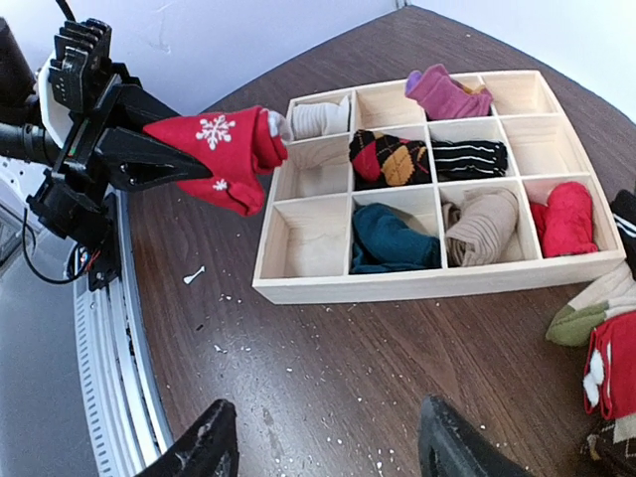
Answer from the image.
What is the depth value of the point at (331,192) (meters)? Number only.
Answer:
0.392
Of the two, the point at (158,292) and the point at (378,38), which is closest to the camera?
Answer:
point at (158,292)
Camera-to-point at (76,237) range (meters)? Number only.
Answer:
0.425
